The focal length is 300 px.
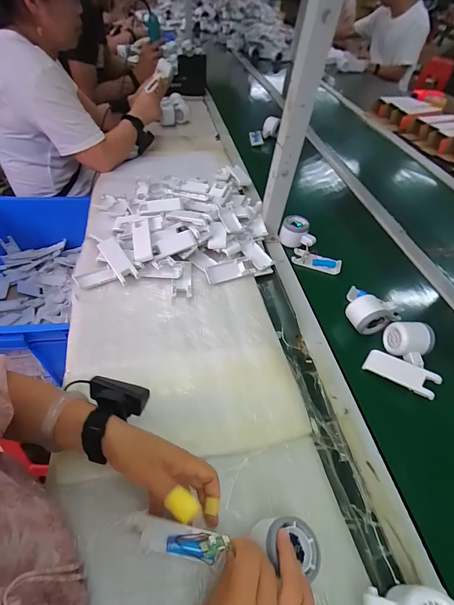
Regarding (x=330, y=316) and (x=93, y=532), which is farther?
(x=330, y=316)

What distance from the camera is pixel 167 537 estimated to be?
11.12 inches

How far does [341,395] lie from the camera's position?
1.592 feet

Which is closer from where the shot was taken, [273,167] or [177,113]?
[273,167]

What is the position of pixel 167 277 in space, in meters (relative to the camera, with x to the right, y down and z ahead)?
(-0.123, -0.045, 0.612)

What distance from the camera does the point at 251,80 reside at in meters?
2.275

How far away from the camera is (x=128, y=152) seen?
3.228 feet

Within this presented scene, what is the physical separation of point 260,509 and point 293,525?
0.201ft

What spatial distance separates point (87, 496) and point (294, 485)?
25.8cm

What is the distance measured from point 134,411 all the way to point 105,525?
0.132 metres

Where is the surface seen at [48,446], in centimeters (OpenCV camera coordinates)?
(-20.6, 16.7, 31.5)

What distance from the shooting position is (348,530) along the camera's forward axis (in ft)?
1.153

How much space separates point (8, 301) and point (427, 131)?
1647 mm

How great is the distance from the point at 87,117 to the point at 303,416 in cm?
90.2

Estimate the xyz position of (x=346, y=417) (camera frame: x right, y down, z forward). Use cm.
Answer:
(17.7, 17.6, 45.7)

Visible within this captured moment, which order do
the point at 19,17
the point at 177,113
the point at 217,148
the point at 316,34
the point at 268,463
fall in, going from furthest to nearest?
the point at 177,113, the point at 217,148, the point at 19,17, the point at 316,34, the point at 268,463

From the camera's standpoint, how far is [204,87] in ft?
4.970

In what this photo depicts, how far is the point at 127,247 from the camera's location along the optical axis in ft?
2.074

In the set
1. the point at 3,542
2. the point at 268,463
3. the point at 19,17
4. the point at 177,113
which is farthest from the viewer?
the point at 177,113

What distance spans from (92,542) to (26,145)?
99.5 centimetres

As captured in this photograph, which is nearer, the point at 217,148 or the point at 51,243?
the point at 51,243

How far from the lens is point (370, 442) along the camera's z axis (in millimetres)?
434

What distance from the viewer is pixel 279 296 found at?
614mm
